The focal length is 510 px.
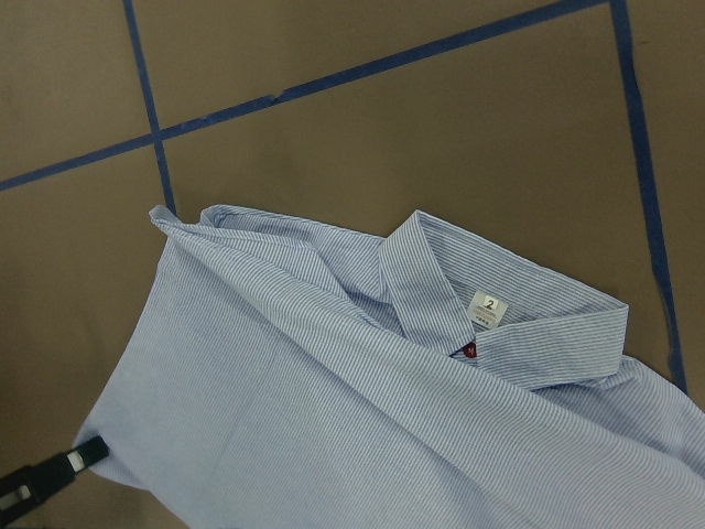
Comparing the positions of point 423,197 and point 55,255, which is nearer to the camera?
point 423,197

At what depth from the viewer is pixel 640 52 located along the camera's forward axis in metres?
0.34

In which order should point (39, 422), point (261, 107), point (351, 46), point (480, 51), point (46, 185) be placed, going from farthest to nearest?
point (39, 422), point (46, 185), point (261, 107), point (351, 46), point (480, 51)

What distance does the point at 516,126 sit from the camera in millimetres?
371

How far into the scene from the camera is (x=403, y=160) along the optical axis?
1.306 feet

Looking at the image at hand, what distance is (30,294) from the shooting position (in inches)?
21.48

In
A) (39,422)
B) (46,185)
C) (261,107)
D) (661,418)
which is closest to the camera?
(661,418)

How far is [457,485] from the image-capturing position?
371mm

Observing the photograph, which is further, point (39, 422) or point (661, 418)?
point (39, 422)

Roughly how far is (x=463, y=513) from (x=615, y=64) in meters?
0.33

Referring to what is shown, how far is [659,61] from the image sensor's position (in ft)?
1.11

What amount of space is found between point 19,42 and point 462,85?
0.45m

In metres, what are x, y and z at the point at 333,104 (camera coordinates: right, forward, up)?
(-0.017, 0.409, 0.127)

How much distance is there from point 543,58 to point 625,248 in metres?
0.14

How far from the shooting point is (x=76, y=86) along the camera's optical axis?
496mm

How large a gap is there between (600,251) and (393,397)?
181mm

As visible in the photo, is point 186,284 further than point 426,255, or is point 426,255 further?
point 186,284

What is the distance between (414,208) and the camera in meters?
0.40

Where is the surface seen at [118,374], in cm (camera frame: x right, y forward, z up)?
(-22.4, 48.4, -10.6)

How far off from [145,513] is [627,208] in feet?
1.72

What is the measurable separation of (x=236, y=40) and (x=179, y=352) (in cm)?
27.7

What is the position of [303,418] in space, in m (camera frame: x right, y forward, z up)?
(-0.041, 0.414, -0.126)

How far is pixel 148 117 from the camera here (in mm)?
471
